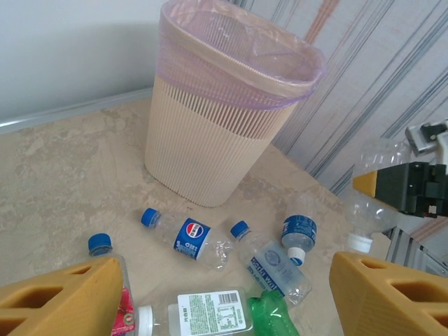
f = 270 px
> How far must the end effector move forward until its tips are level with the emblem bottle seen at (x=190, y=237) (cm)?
26.4
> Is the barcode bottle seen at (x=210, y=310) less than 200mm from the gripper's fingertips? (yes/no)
No.
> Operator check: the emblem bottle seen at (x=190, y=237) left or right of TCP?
left
